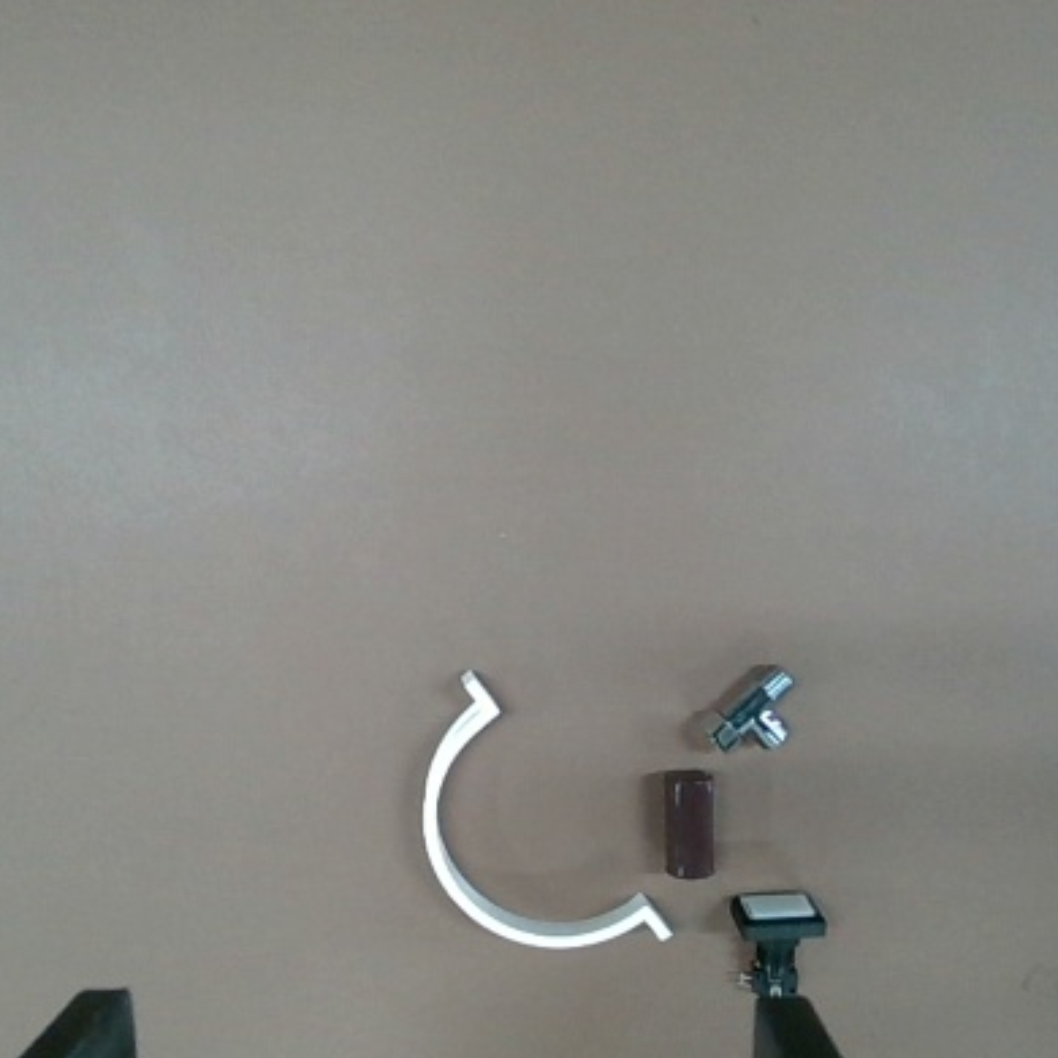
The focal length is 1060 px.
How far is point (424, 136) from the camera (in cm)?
58.5
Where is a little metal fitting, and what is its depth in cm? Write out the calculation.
Location: (747, 714)
Endpoints: (720, 751), (793, 682)
Apparent span = sqrt((793 - 720)**2 + (751 - 682)**2) = 100 px
Real span ~ 5.9 cm
Depth = focal length * real span / apparent span = 1060 * 5.9 / 100 = 62.5 cm
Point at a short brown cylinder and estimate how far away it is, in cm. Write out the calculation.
Location: (684, 788)
Endpoints: (689, 771), (689, 877)
Apparent span = 877 - 771 = 106 px
Real span ~ 6.4 cm
Depth = focal length * real span / apparent span = 1060 * 6.4 / 106 = 64.0 cm
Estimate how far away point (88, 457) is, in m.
0.601
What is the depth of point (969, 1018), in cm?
67.5
